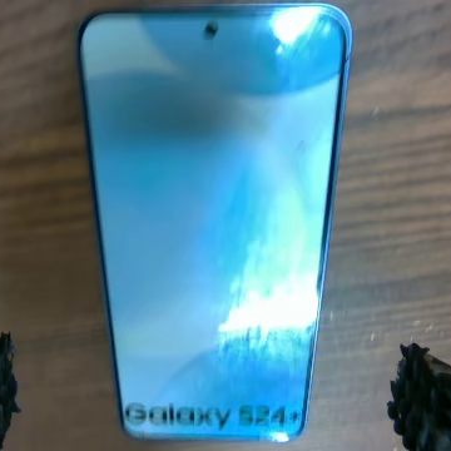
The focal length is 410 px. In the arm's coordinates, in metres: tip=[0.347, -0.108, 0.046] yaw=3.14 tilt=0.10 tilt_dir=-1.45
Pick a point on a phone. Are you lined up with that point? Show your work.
Phone: pixel (213, 80)
Going straight down, the gripper lands at: (209, 279)
Error right in the image ≈ 0.001 m
Error up in the image ≈ 0.063 m
Image right, in the arm's axes = (cos(yaw), sin(yaw)) = (cos(3.14), sin(3.14)) = (-1.000, 0.002)
Image up, in the arm's axes = (-sin(yaw), cos(yaw)) = (-0.002, -1.000)
Move = error right × image right + error up × image up = 0.001 × (-1.000, 0.002) + 0.063 × (-0.002, -1.000) = (-0.001, -0.063) m
Goal = tip + move = (0.347, -0.108) + (-0.001, -0.063) = (0.346, -0.171) m
Distance to move = √((-0.001)² + (-0.063)²) = 0.063 m
Lined up (within 0.02 m)? 0.063 ≥ 0.02, so no
